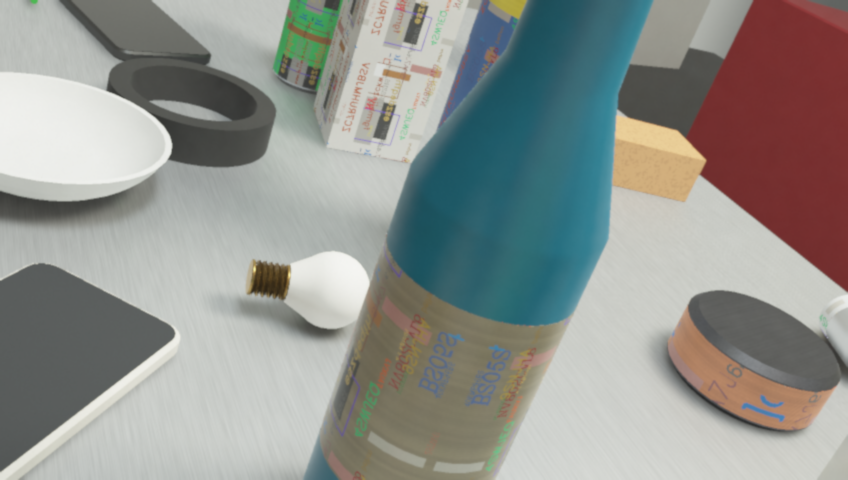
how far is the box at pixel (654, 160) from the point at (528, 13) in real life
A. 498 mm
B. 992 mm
A
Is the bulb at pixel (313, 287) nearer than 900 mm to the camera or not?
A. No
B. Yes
B
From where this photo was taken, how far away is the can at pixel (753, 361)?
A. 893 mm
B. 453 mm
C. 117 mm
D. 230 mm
B
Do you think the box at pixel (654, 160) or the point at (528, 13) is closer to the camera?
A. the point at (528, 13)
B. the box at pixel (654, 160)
A
